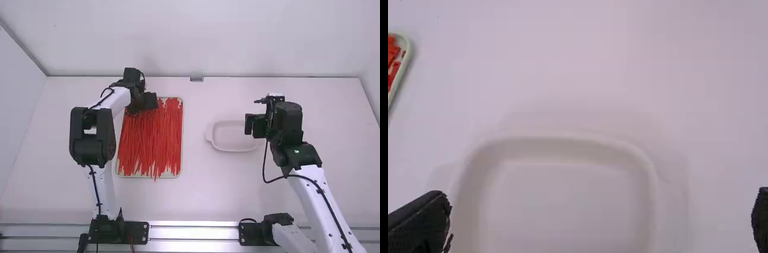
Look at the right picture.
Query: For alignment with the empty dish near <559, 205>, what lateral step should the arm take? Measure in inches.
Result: 1.7 in left
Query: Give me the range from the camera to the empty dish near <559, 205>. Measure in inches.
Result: about 12.6 in
